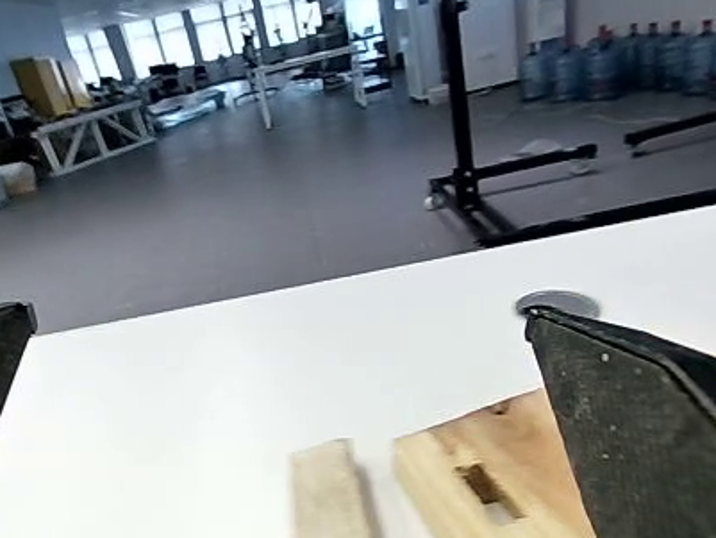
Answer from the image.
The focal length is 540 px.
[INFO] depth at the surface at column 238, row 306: 20.6 inches
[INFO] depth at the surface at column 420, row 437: 11.4 inches
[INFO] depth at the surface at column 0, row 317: 3.2 inches
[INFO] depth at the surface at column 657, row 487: 2.7 inches
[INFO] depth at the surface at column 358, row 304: 19.0 inches
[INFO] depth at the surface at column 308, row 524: 10.2 inches
